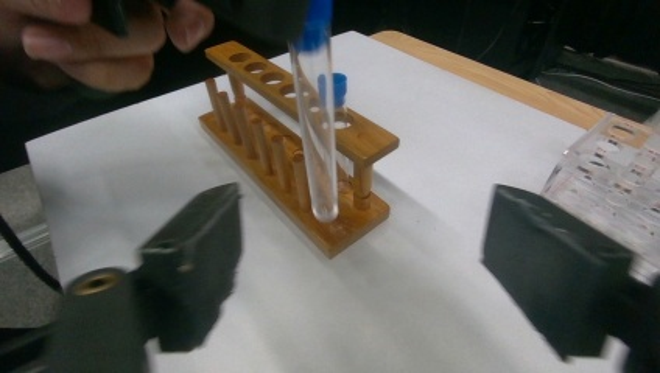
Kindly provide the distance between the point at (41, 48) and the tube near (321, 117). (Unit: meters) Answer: 0.12
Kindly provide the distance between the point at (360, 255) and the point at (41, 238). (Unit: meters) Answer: 1.28
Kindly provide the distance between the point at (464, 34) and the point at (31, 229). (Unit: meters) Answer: 1.79
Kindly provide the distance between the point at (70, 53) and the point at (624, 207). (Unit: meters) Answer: 0.34
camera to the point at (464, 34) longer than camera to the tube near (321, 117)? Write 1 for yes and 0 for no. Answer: 1
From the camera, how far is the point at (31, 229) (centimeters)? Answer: 112
